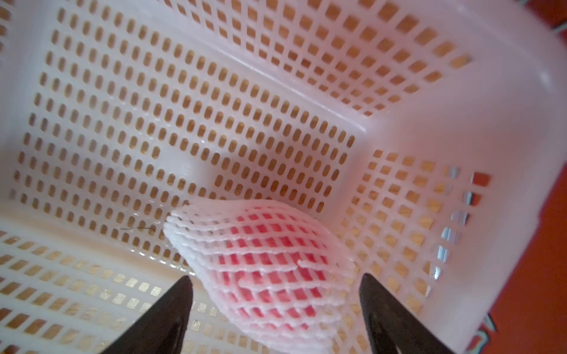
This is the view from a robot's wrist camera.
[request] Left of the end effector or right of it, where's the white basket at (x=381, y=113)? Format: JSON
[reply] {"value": "right"}
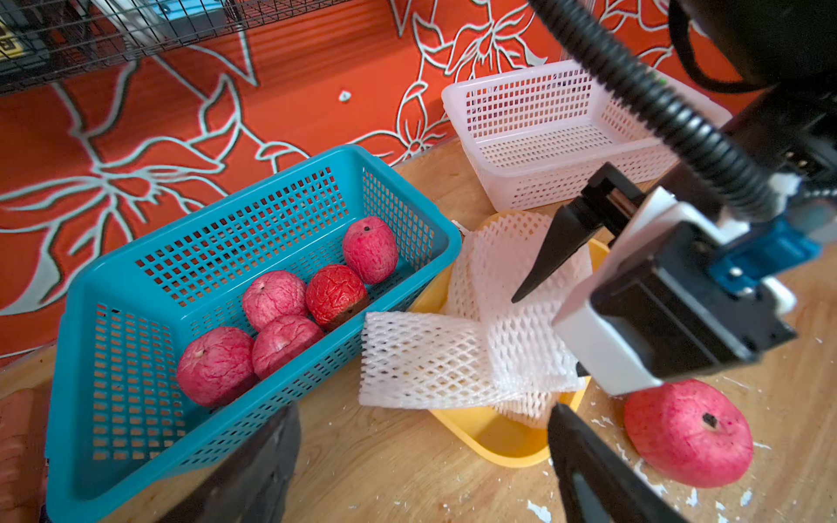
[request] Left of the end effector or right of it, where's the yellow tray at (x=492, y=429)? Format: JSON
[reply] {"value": "right"}
